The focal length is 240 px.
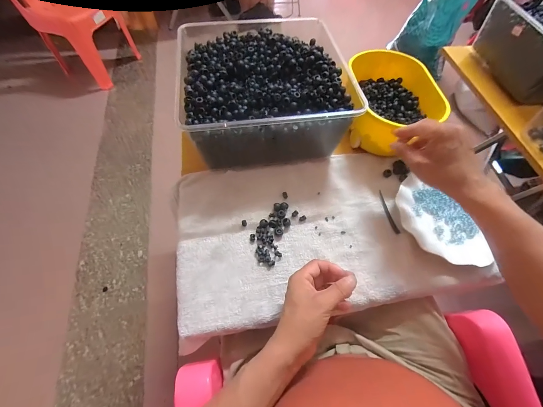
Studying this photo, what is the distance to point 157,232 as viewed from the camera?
96.0 centimetres

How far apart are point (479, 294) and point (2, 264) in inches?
39.32

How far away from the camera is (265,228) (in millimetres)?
427

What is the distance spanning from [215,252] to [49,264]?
27.06 inches

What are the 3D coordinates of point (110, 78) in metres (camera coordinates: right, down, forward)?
(-0.902, -0.703, 1.364)

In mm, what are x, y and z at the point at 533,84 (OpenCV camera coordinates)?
(636, -289, 590)

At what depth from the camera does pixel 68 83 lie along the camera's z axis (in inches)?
57.29

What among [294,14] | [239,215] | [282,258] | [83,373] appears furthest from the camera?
[294,14]

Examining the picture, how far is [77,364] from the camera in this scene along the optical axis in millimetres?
744

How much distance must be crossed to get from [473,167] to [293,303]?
0.949 feet

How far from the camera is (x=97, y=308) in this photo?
0.811m

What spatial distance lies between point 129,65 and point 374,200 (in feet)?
5.482

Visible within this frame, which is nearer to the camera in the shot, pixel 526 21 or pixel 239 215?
pixel 239 215

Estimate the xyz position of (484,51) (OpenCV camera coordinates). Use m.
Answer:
(0.601, -0.427, 0.684)

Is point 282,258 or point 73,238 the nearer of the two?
point 282,258

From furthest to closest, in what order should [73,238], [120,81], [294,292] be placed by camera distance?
[120,81], [73,238], [294,292]

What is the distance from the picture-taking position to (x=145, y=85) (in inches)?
56.91

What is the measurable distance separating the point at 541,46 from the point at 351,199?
57.6 centimetres

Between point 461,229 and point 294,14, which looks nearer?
point 461,229

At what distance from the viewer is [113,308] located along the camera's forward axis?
81.0 centimetres

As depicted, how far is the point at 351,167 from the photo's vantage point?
0.500 metres

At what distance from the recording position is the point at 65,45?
1337 millimetres

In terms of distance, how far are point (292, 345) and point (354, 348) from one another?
0.177 meters
